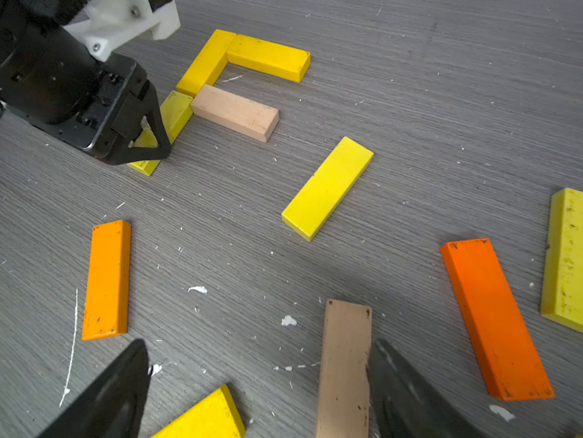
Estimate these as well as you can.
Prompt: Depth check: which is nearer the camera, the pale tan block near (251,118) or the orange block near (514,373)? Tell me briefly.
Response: The orange block, I think.

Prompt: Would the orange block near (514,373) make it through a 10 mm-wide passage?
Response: No

